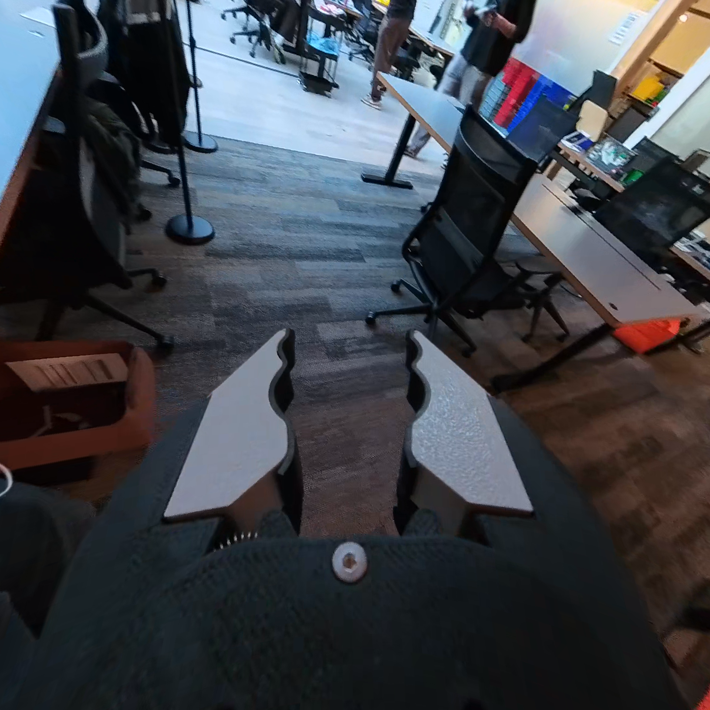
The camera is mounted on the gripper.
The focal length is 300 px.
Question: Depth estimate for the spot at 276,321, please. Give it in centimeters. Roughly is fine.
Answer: ~155 centimeters

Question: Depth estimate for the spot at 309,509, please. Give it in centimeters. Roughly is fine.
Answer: ~111 centimeters

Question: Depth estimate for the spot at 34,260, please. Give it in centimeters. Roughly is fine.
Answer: ~80 centimeters

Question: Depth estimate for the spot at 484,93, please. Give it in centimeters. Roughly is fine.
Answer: ~281 centimeters

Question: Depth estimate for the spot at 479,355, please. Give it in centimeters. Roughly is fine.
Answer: ~187 centimeters

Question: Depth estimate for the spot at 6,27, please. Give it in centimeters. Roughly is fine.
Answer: ~84 centimeters

